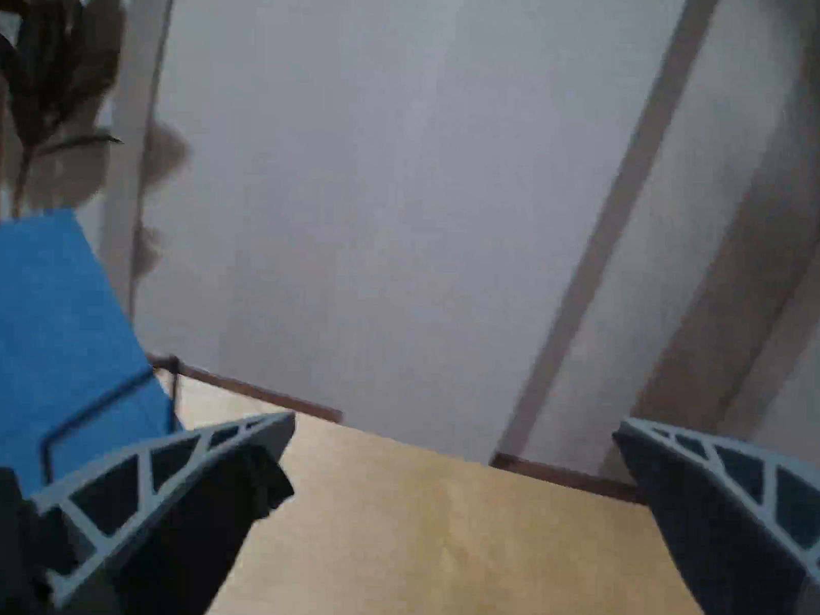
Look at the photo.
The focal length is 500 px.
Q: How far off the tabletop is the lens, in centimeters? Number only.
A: 37.6
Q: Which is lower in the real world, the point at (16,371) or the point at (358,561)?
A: point at (358,561)
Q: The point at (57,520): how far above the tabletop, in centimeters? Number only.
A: 30.7
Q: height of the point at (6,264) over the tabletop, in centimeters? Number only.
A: 19.2
